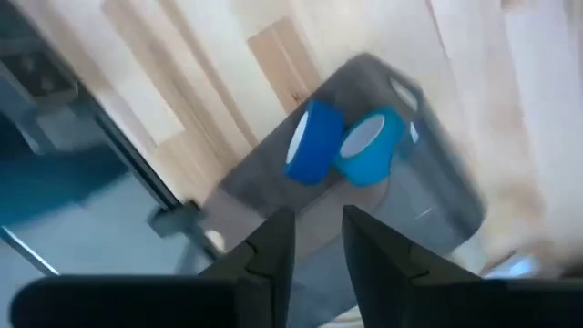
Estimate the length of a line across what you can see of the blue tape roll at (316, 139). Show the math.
Physical size ≈ 6.2 cm
Opposite edges: (299, 182), (330, 106)
Size in pixels = √((330 - 299)² + (182 - 106)²) = 82 px
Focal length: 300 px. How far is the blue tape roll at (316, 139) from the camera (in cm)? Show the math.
Depth = focal length × physical size / size in pixels = 300 × 6.2 / 82 = 22.7 cm
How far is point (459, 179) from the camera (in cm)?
27.8
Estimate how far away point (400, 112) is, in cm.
25.1
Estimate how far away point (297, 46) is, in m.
0.233
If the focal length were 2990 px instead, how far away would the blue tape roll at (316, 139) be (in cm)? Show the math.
Depth = focal length × physical size / size in pixels = 2990 × 6.2 / 82 = 226.1 cm
